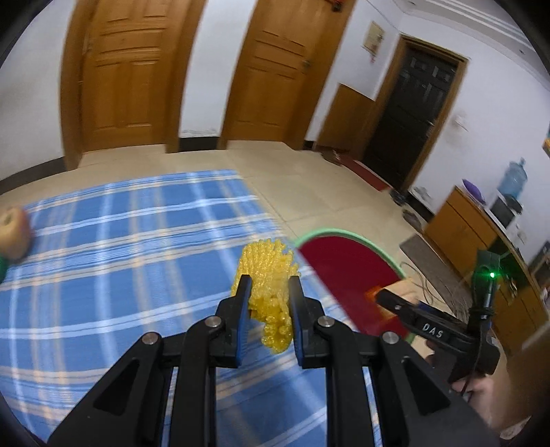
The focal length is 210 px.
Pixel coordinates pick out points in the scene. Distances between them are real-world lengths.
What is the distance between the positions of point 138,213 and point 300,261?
231mm

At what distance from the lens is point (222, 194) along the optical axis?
13.05 inches

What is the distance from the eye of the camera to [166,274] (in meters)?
0.201

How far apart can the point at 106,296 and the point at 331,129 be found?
2566 mm

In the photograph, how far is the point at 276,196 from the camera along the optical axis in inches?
55.82

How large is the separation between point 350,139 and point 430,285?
2.091m

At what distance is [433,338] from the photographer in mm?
126

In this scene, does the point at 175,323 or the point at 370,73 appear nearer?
the point at 175,323

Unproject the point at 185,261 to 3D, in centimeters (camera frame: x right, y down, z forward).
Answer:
(-9.7, 3.8, 22.1)

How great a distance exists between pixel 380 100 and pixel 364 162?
0.934 metres

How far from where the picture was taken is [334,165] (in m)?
2.224

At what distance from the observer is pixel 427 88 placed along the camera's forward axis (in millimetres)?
1624

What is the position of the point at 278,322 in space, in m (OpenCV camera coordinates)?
(0.003, 0.047, 0.098)

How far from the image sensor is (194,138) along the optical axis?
153.6cm

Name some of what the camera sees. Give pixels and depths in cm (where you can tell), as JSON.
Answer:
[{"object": "apple", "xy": [12, 234]}, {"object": "blue plaid tablecloth", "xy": [120, 275], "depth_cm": 17.9}, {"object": "yellow foam fruit net", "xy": [266, 275]}]

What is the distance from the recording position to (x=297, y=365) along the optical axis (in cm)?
16.7

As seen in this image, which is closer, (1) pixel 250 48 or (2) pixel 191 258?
(2) pixel 191 258

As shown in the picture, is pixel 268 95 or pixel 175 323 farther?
pixel 268 95
